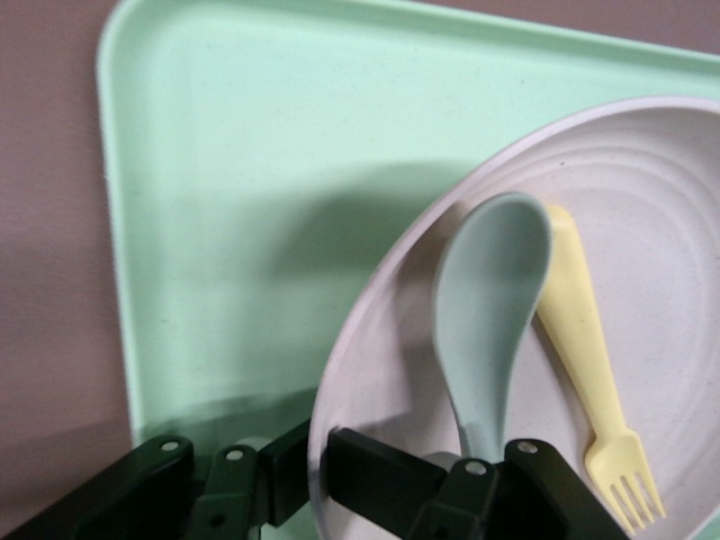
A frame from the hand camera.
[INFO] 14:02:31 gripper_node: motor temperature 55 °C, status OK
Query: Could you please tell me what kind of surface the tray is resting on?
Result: The tray is resting on a plain, brownish-mauve surface.
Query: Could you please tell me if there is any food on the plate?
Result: No, there isn't.
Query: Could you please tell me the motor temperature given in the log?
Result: 55 °C
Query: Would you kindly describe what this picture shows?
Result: A black gripper is at the rim of a pale pinkish plate holding a grey-green spoon and a yellow fork, with a mint-green tray underneath.
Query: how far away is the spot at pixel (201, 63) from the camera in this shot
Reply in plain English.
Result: Around 13 cm.
